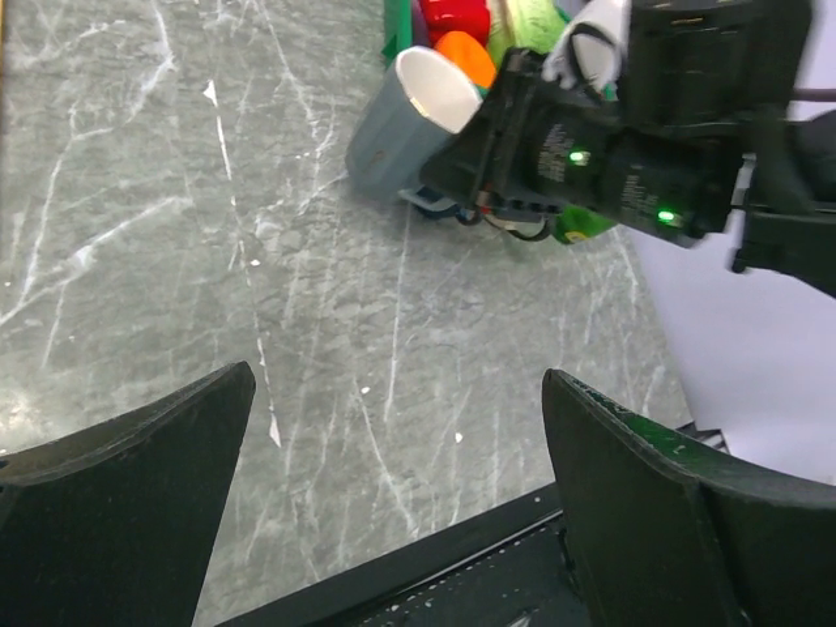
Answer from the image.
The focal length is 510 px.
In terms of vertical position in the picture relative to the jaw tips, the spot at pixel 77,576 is further down.
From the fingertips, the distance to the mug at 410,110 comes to 26.5 cm.
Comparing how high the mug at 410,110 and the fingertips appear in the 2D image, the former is higher.
